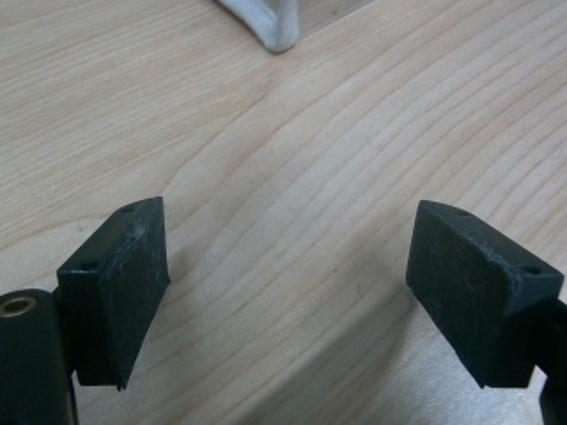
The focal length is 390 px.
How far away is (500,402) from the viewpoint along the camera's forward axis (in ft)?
0.32

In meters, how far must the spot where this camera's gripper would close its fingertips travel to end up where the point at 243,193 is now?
0.02

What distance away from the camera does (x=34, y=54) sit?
139mm

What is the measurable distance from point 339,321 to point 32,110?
12.4 cm

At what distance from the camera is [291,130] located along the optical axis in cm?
13.1

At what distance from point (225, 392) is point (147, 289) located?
0.04 m

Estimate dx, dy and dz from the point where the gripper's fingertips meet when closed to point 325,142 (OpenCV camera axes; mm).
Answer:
(13, -31, 16)

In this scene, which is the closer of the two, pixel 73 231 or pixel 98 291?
pixel 98 291

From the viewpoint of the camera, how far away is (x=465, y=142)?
134mm

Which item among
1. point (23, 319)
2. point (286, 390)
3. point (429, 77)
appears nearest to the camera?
point (23, 319)

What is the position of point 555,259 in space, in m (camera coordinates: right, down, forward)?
(0.078, 0.014, 0.117)

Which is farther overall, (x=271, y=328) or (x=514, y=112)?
(x=514, y=112)

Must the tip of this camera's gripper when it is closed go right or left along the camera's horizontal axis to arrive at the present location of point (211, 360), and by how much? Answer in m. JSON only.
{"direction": "left", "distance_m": 0.019}

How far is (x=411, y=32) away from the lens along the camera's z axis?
156 mm

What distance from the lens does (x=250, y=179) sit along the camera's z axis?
0.12m

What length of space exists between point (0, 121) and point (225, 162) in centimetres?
8.0

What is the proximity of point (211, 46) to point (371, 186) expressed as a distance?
0.08m

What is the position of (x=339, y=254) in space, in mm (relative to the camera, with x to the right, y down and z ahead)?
(16, 12, 113)

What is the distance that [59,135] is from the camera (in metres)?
0.12

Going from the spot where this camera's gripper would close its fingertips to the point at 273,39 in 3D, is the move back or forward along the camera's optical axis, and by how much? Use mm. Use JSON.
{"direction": "forward", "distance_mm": 30}

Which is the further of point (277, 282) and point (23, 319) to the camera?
point (277, 282)

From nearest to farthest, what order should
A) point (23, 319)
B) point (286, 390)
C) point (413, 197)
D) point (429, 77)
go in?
point (23, 319) → point (286, 390) → point (413, 197) → point (429, 77)

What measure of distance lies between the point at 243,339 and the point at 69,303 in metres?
0.05

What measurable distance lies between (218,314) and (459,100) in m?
0.11

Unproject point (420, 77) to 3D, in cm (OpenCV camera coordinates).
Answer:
(5.0, -5.0, 14.6)

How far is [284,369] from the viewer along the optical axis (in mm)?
98

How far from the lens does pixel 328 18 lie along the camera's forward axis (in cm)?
15.7
